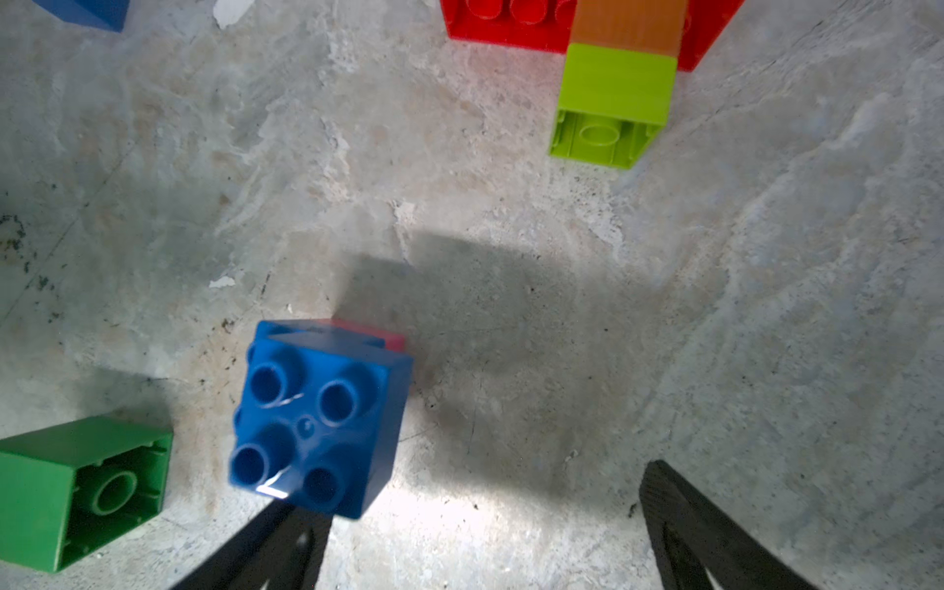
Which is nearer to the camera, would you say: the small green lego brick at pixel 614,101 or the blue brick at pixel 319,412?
blue brick

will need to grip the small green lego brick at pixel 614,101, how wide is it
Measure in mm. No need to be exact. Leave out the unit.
32

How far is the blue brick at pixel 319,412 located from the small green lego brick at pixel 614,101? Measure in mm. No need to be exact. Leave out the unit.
113

